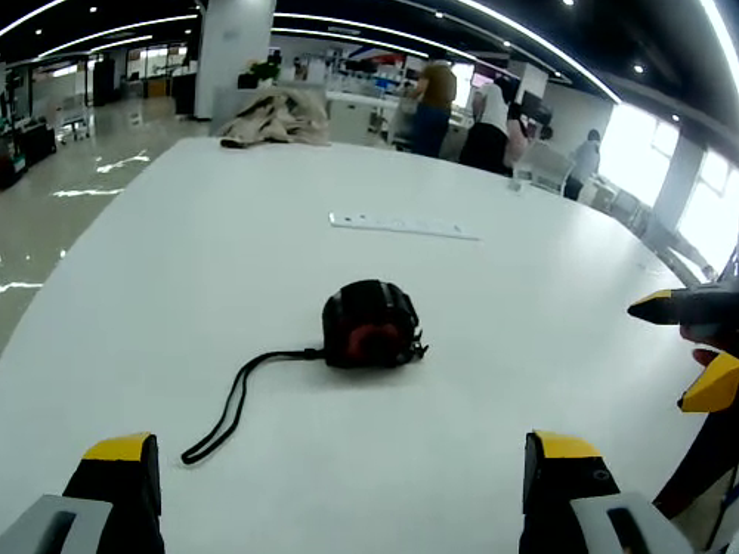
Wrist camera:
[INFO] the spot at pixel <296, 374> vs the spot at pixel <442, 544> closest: spot at pixel <442, 544>
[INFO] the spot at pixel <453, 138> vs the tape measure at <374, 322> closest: tape measure at <374, 322>
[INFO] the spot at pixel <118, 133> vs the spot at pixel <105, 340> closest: spot at pixel <105, 340>
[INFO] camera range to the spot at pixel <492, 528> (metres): 0.187
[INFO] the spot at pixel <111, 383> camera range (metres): 0.211
